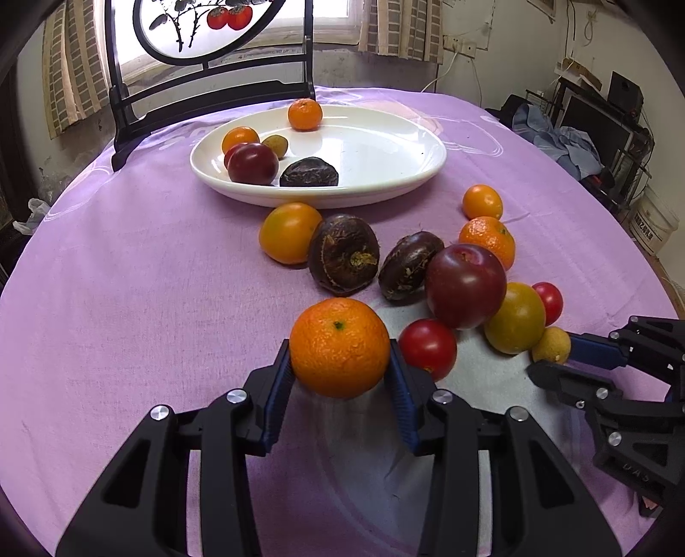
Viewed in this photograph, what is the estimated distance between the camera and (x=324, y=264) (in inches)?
5.20

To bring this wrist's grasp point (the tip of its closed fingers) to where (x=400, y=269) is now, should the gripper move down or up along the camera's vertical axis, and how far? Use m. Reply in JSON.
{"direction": "up", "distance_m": 0.041}

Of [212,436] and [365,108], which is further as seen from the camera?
[365,108]

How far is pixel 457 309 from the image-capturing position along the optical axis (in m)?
0.101

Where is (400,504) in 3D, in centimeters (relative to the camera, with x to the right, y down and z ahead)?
(2.6, 9.5, 8.0)

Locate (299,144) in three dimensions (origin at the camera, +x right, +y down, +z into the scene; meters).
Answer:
(-0.045, -0.160, 0.273)

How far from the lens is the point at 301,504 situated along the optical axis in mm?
80

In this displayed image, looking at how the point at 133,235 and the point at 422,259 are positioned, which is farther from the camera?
the point at 133,235

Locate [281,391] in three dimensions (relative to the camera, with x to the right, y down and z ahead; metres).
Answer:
(-0.021, 0.039, 0.088)

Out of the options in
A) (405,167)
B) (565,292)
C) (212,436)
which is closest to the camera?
(212,436)

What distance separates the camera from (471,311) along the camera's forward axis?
98 millimetres

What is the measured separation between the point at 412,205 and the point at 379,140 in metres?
0.131

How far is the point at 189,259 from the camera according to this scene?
0.530ft

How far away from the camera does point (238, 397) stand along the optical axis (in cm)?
7.5

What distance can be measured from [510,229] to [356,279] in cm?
16.6

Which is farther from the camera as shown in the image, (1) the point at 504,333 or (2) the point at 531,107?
(2) the point at 531,107

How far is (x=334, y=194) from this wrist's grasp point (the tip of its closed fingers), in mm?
91

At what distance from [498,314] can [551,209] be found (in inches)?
9.09

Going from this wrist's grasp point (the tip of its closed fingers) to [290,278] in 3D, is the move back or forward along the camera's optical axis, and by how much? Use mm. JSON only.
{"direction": "forward", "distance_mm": 24}

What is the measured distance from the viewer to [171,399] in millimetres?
104

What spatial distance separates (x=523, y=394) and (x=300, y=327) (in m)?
0.126

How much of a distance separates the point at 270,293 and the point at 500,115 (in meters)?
1.314

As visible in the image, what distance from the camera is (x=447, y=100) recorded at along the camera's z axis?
46.6 cm

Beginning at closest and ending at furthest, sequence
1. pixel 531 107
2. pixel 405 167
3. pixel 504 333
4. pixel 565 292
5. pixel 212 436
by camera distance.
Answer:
pixel 212 436
pixel 504 333
pixel 565 292
pixel 405 167
pixel 531 107

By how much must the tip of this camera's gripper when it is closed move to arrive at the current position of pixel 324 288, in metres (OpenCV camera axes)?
(-0.008, -0.031, 0.021)

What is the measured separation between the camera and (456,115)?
39.5 cm

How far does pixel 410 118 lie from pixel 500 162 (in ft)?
0.530
